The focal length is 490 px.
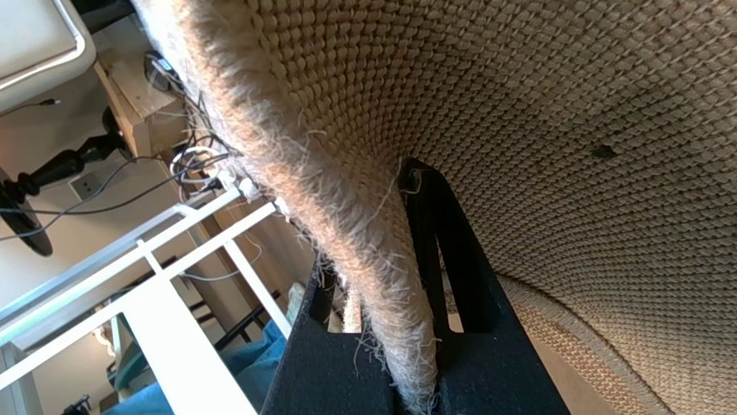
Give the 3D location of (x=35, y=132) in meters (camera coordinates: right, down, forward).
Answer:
(-1.119, -0.251, 1.548)

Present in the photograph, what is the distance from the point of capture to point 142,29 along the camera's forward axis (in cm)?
119.4

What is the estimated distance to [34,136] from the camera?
154.9 cm

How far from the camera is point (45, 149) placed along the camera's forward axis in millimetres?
1570

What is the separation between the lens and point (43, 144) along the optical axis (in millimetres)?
1564

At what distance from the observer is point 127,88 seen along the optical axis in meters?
1.19

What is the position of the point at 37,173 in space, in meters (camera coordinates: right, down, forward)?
(-1.033, -0.104, 1.439)

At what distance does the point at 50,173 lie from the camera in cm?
145.5

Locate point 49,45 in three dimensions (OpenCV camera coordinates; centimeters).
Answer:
(-69.9, -35.4, 101.2)

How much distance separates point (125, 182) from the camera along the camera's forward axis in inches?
69.24

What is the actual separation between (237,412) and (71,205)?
120.6 centimetres

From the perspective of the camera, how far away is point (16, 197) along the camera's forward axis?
138.7 cm

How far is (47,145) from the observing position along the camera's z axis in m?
1.57

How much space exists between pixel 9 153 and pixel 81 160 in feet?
0.82
